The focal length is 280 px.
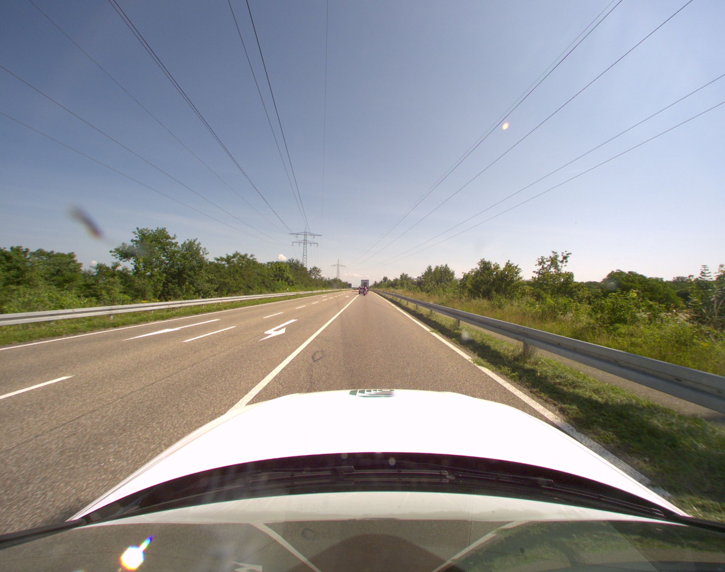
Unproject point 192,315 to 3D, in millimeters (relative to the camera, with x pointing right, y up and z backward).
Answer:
(-8935, -1554, -14708)

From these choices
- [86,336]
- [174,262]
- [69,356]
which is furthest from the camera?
[174,262]

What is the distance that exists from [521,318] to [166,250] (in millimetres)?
30387

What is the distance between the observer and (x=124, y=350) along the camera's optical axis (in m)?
6.71

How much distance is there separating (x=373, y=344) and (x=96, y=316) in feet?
35.7

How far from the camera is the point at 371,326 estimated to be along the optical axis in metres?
10.5

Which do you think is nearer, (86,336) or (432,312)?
(86,336)

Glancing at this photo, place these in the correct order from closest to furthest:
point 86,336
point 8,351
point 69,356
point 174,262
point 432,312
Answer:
point 69,356 → point 8,351 → point 86,336 → point 432,312 → point 174,262

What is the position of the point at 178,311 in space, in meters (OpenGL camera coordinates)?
(-9.45, -1.27, -14.45)

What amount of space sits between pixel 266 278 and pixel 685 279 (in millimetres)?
45721

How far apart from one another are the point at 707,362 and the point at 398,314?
435 inches

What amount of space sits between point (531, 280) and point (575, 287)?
10.6 feet

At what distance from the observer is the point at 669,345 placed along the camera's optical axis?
6028 millimetres

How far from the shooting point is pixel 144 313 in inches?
495

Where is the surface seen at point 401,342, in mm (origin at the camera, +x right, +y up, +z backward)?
(1070, -1517, -7470)

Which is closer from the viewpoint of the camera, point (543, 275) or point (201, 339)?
point (201, 339)

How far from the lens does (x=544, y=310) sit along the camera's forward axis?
1198cm

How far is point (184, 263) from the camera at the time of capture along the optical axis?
27452 millimetres

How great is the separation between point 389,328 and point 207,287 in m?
25.5

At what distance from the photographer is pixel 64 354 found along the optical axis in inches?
252

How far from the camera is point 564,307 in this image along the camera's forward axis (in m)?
11.0

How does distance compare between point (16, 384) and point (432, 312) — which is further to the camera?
point (432, 312)

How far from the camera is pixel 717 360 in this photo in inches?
198
